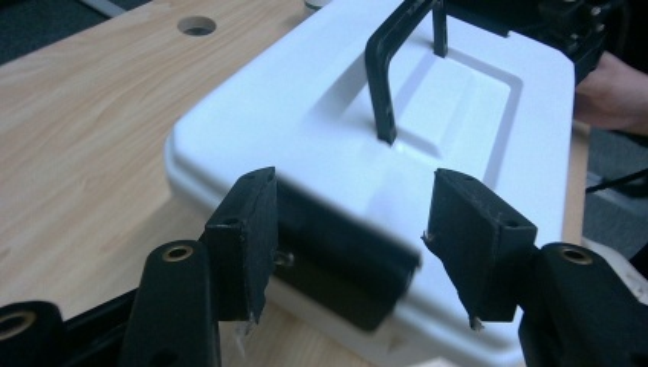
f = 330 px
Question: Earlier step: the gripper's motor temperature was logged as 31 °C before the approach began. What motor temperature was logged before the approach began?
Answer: The logged motor temperature was 31 °C.

Question: Under 60 mm from the camera, the black latch near x=336, y=268? Reply YES or NO.
Answer: NO.

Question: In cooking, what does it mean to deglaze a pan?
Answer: It means adding liquid to a hot pan to loosen and dissolve the browned bits stuck to the bottom.

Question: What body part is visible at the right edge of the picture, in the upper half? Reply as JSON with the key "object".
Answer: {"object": "hand"}

Question: I'd like the distance from the camera to point x=147, y=196. Give it in mm.
Answer: 284

Question: Of point x=534, y=350 and point x=64, y=129, is the latter farther from the camera? Reply YES or NO.
Answer: YES.

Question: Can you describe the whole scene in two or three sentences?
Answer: A white, smooth object with rounded corners and black fittings sits on a light wood-grain tabletop. The two dark jaws of a gripper reach in from the bottom of the view. Part of a person is visible at the right, with dark flooring beyond the table.

